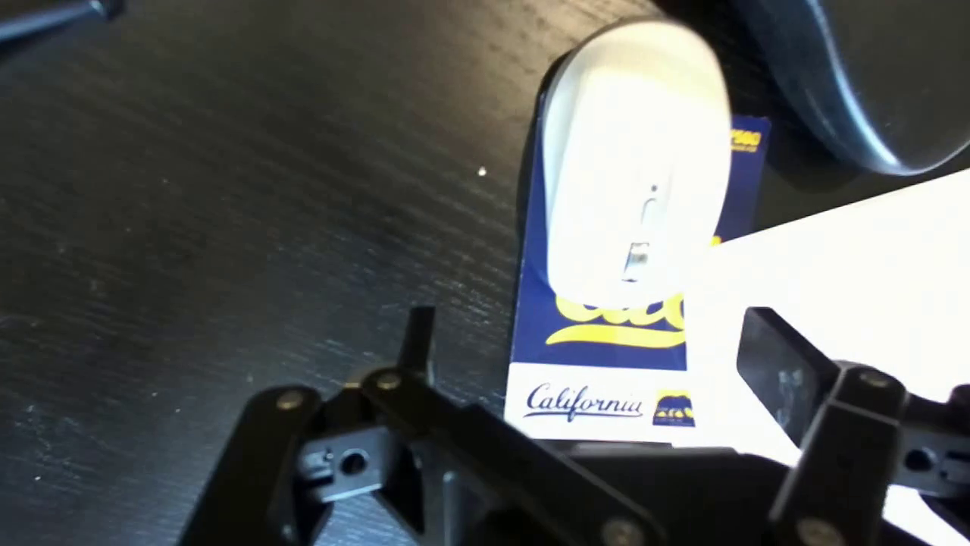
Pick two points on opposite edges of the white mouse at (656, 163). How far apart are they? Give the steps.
Actual span ≈ 6.2 cm
Edge pixels: (544, 163), (730, 163)
Span in the image = 730 - 544 = 186 px
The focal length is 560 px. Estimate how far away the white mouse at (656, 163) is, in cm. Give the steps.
Distance from the camera = focal length * actual span / span in the image = 560 * 6.2 / 186 = 18.7 cm
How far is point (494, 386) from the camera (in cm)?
22.9
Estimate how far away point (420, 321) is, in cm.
14.5
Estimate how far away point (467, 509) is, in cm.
9.6
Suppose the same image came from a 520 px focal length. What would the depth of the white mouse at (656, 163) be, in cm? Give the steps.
Distance from the camera = focal length * actual span / span in the image = 520 * 6.2 / 186 = 17.3 cm
